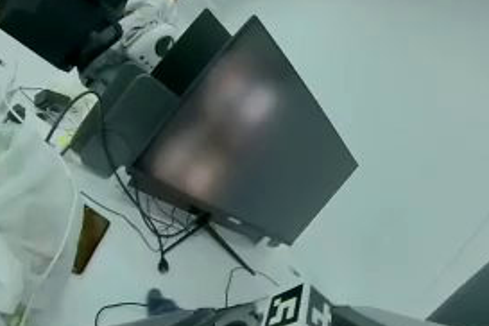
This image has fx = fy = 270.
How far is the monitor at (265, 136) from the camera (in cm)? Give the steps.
Real span ≈ 36.8 cm
Opposite edges: (202, 212), (307, 87)
Apparent span = √((307 − 202)² + (212 − 87)²) = 163 px
Distance from the camera = focal length × real span ÷ apparent span = 270 × 36.8 ÷ 163 = 61.0 cm
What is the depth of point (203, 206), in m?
0.599
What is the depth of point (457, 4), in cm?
133.0
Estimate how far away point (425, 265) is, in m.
1.036
